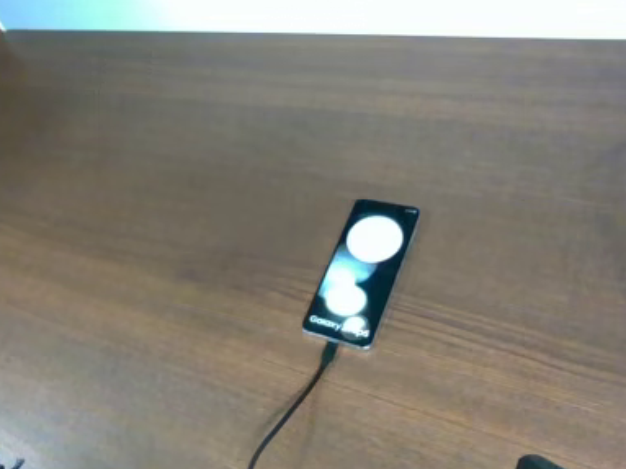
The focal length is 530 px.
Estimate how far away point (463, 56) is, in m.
0.667
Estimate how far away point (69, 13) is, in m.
0.940
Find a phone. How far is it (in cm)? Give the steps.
Pixel: (345, 314)
Opposite edges: (330, 258), (394, 283)
Size in the image = √((394 - 330)² + (283 - 258)²) = 69 px
Actual size ≈ 7.1 cm
Distance = focal length × actual size / size in the image = 530 × 7.1 / 69 = 54.5 cm
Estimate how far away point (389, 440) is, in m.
0.449
